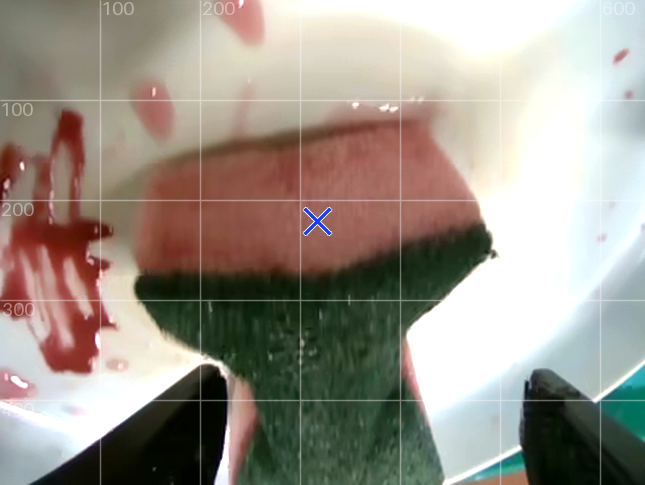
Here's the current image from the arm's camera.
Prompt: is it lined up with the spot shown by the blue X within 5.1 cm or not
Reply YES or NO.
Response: YES

